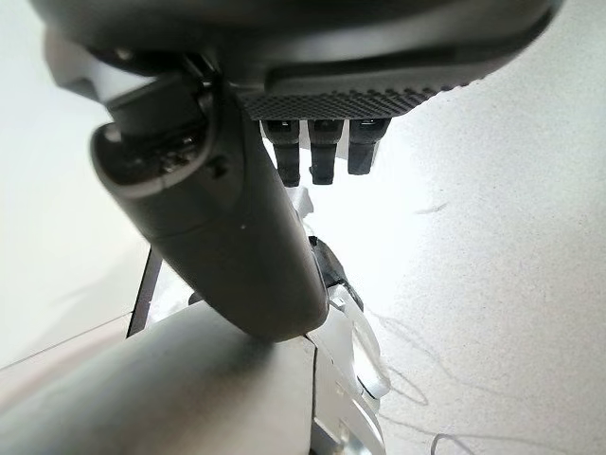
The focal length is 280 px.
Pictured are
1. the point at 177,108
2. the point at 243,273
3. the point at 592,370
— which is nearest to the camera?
the point at 177,108

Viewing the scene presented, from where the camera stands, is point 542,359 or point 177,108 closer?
point 177,108

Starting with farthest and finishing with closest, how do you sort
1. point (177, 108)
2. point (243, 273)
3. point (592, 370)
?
point (592, 370)
point (243, 273)
point (177, 108)

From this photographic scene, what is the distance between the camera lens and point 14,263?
13.29 inches

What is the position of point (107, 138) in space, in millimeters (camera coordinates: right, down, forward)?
(-34, -17, 51)

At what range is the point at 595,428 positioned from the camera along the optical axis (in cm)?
60.6

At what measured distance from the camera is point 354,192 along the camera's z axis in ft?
2.259

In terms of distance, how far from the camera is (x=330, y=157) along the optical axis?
15.9cm

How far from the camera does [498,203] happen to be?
0.649 meters

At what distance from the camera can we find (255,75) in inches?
2.00

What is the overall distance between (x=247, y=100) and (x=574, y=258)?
2.720 ft

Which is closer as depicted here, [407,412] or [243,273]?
[243,273]

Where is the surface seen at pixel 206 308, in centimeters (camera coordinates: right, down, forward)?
(-3.6, 2.8, 11.0)

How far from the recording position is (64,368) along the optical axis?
45.2 cm

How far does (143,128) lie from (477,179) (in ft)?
2.468

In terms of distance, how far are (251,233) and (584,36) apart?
98.3 cm

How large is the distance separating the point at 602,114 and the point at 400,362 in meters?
0.717

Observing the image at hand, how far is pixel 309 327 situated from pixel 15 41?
16.19 inches

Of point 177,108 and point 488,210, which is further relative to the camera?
point 488,210

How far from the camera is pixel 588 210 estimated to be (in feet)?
2.036

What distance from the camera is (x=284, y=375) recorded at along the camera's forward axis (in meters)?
0.093

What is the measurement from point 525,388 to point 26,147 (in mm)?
966

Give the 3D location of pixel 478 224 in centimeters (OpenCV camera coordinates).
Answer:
(40.4, -2.7, 65.3)
